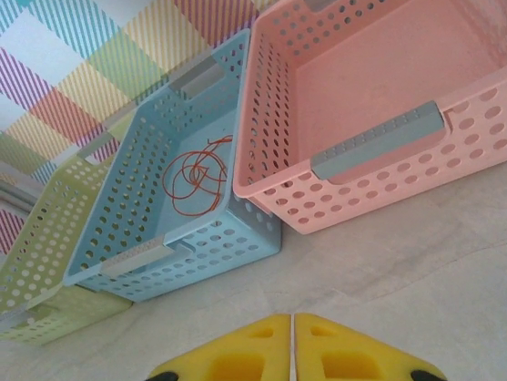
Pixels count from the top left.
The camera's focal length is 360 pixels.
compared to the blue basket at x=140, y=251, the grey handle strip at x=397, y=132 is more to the right in this shot.
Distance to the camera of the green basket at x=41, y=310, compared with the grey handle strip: farther.
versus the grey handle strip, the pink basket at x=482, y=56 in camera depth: farther
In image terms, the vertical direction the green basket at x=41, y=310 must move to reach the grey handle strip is up.
